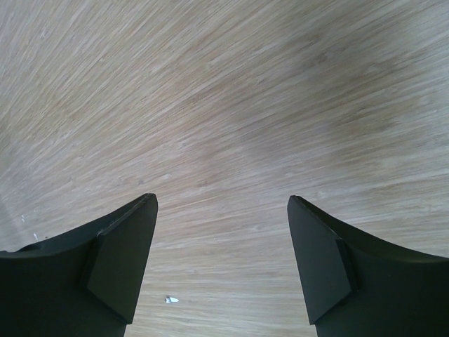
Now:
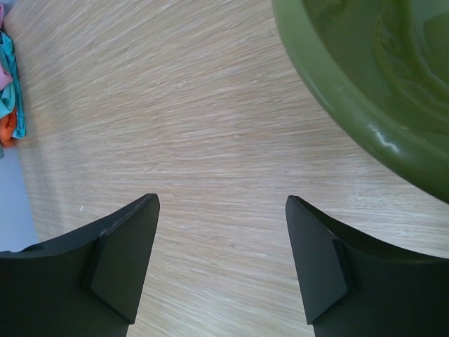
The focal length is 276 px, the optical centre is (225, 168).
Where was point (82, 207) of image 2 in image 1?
[23, 217]
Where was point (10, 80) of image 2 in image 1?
out of view
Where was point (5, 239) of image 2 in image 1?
out of view
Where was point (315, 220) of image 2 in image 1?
on the gripper
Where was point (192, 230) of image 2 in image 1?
[107, 185]
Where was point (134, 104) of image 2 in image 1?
[19, 79]
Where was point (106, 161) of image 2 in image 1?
[22, 154]
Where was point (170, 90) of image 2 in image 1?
[38, 44]
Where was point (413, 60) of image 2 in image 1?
out of view
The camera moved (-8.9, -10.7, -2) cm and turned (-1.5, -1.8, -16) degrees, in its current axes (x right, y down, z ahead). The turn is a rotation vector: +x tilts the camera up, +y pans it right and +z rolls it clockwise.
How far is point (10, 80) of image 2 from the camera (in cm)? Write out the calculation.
Match in image 1: out of view, so can't triangulate
Depth by eye ≈ 60.9 cm
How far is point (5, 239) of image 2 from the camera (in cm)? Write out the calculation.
Match in image 1: out of view, so can't triangulate
Depth by eye ≈ 78.0 cm
